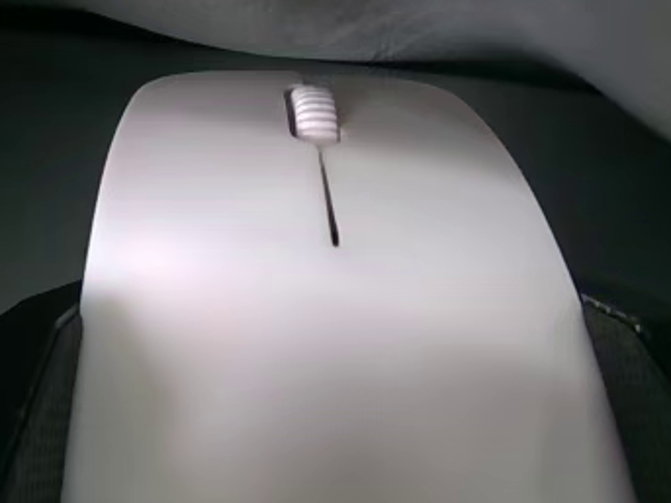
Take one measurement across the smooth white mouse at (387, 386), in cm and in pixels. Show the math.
Actual span ≈ 5.5 cm
Edge pixels: (79, 386), (601, 386)
Span in pixels = 601 - 79 = 522 px
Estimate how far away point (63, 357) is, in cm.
7.8
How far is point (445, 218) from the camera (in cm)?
9.3
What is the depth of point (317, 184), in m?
0.094
